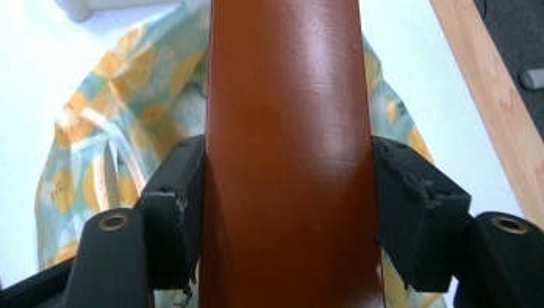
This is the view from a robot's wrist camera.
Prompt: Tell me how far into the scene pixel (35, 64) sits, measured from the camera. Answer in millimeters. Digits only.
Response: 245

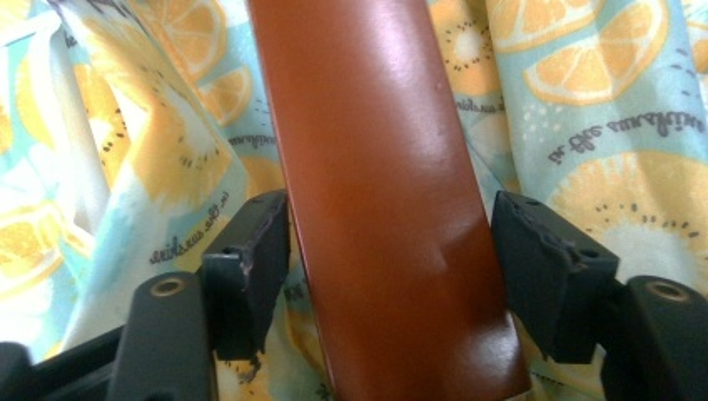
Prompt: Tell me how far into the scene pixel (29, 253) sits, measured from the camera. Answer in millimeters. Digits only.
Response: 123

